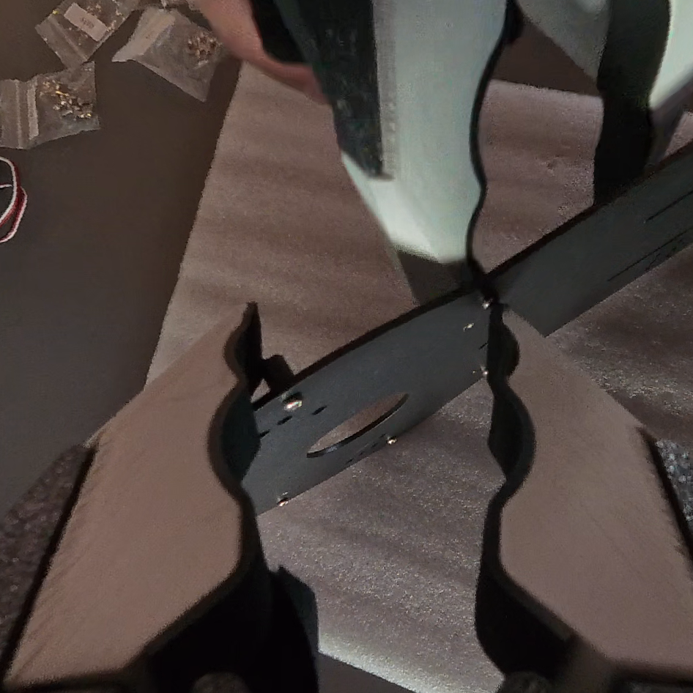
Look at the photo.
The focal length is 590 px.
What is the direct line distance between the surface at [70, 423] and the surface at [143, 398] (mm)? -> around 247 mm
The surface at [232, 97] is further than the surface at [562, 2] by how much (mm)? -> around 178 mm
Is the surface at [555, 297] nearer to the point the photo was taken from than the surface at [143, 398]? Write 1 for yes and 0 for no. -> 0
Find the depth of the surface at [368, 7]. Report lengths in mm. -> around 90 mm
Is the separation between the surface at [70, 423] and the camera under 700 mm? Write 1 for yes and 0 for no. -> 1
